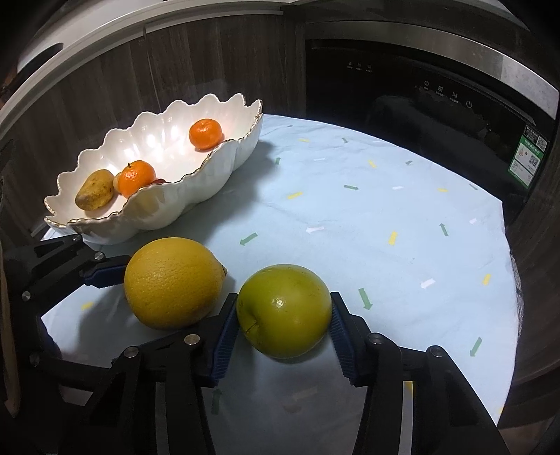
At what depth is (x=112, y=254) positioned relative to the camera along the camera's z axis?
0.163 m

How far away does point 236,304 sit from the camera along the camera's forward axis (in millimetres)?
107

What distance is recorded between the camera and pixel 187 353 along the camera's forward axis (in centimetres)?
6.6

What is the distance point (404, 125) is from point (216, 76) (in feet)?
1.476

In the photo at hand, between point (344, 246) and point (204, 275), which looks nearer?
point (204, 275)

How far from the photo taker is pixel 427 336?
0.103 metres

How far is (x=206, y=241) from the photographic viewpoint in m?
0.168

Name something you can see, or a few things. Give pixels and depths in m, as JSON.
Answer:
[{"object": "pale blue tabletop", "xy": [385, 226], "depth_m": 0.166}]

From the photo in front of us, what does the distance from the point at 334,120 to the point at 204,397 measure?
1.916 feet

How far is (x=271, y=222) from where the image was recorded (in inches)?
6.94

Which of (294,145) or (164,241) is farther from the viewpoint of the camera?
(294,145)

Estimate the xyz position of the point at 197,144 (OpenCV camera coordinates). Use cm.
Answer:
(-11.3, -12.7, 24.9)

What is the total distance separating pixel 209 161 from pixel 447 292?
192 mm

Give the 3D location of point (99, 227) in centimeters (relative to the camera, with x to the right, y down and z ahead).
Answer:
(-12.7, -1.0, 10.9)

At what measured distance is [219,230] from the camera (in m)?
0.175

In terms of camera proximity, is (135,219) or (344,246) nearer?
(135,219)

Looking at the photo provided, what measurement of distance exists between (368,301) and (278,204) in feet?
0.365

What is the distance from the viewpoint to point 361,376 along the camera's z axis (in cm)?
6.1
